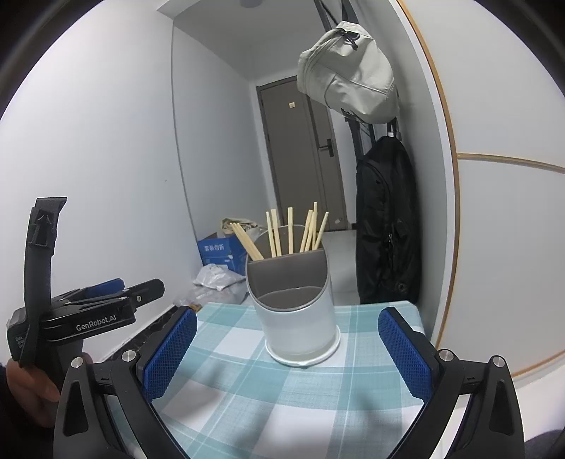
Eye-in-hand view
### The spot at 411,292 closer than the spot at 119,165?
Yes

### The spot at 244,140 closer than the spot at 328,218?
Yes

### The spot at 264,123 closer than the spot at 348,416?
No

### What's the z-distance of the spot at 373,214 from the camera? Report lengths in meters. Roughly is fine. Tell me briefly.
Looks like 0.43 m.

